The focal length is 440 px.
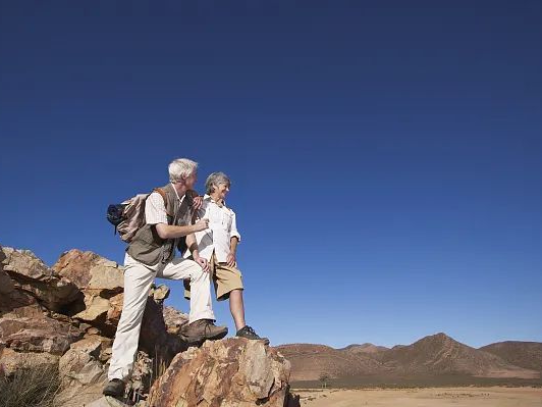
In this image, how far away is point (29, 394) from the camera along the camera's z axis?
5655 mm

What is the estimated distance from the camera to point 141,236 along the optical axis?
5.83 m

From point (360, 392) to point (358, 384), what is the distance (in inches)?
319

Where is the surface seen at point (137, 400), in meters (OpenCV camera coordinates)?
(-1.74, 2.55, 5.66)

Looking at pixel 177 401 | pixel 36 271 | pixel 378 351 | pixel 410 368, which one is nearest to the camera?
pixel 177 401

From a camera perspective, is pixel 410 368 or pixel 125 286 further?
pixel 410 368

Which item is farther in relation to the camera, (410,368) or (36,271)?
(410,368)

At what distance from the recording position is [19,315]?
697 centimetres

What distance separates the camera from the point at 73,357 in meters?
6.35

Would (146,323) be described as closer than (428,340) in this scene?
Yes

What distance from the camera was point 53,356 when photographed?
6376 mm

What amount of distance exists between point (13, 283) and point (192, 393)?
4.05 metres

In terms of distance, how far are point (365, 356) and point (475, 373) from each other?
10.3 m

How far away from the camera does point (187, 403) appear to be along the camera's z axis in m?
4.85

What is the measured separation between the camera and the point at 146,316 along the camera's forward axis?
6919mm

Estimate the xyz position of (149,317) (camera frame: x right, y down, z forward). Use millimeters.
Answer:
(-1936, 1814, 6947)

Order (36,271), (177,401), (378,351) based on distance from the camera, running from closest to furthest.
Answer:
(177,401), (36,271), (378,351)

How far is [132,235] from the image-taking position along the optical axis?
5.93 m

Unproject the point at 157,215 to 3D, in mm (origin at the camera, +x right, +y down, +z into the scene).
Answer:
(-1481, 161, 5699)

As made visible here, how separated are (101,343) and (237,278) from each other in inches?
104

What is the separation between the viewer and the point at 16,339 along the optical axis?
6277 mm

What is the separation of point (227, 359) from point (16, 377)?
3038 mm

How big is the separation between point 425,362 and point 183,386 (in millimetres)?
40054
